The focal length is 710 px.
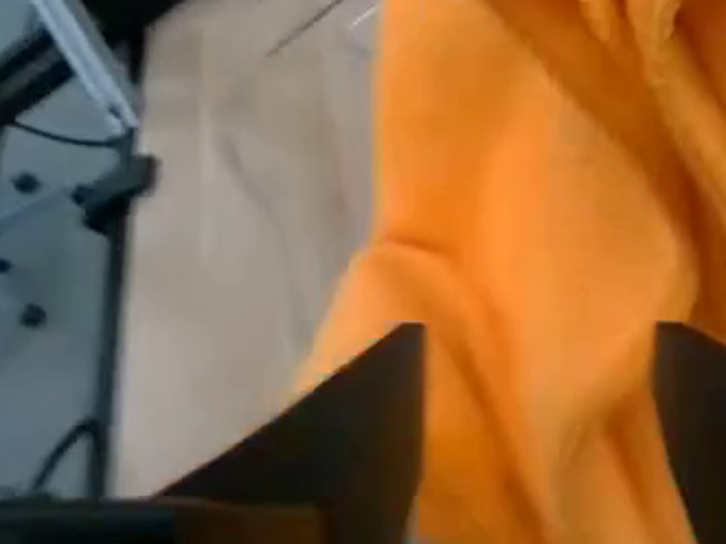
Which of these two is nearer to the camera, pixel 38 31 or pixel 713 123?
pixel 713 123

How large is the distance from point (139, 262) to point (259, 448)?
15.75 inches

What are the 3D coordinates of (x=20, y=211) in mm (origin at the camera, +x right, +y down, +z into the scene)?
(-1077, -200, 2480)

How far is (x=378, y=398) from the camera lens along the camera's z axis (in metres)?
0.080

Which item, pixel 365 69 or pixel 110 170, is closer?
pixel 365 69

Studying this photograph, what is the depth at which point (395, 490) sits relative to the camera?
8.5 centimetres

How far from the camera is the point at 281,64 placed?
455mm

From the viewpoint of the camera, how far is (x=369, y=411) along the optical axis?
7.7 cm

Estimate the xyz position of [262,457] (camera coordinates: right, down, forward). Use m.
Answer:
(-0.009, 0.017, 0.068)

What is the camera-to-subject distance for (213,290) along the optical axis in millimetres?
396

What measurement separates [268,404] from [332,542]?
0.278 meters

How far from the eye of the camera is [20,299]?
223.7cm

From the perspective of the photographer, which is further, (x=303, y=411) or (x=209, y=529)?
(x=303, y=411)

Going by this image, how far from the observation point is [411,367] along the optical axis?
9.0 cm

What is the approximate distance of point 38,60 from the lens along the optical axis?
0.625 m

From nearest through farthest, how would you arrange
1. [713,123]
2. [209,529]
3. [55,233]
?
1. [209,529]
2. [713,123]
3. [55,233]

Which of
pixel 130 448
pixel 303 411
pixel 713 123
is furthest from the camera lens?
pixel 130 448

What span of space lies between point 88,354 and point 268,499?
15.78 inches

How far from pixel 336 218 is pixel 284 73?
5.32 inches

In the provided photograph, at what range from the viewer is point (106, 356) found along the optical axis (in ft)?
1.394

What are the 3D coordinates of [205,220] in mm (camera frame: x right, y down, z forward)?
(-88, -30, 428)

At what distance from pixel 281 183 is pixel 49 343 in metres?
1.833

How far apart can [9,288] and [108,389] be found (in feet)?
6.771
